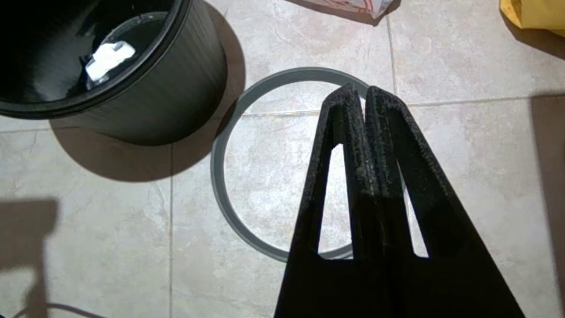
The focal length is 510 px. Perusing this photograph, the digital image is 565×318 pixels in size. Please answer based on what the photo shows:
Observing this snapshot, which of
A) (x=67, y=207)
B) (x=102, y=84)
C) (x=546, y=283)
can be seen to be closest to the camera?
(x=102, y=84)

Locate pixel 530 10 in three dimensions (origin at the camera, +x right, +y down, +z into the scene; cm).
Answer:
(31.2, -18.6, 59.7)

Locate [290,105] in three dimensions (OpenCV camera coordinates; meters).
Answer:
(0.011, -0.074, 0.686)

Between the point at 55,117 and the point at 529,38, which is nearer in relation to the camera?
the point at 55,117

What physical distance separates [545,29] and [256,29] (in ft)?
1.319

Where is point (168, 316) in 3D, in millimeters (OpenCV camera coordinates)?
(-141, 196, 659)

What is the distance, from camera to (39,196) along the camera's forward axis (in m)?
0.702

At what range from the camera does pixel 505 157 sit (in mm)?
641

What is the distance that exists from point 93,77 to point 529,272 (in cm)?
62.6

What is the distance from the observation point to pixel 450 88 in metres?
0.661

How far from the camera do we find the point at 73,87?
685mm

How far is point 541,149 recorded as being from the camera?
0.637 meters

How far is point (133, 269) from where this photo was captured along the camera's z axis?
2.210 ft

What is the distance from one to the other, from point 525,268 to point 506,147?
15.4 cm

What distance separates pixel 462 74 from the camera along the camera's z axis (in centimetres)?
66.1

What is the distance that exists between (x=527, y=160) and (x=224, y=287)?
1.393 feet

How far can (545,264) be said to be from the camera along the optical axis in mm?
613

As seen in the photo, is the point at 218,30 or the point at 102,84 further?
the point at 218,30

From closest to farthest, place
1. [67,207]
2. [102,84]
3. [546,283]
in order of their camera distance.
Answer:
[102,84], [546,283], [67,207]

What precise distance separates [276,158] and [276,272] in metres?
0.147

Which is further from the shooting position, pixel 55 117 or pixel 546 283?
pixel 546 283

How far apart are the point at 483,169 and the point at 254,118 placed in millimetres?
311

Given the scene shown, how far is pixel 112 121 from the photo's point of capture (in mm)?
513
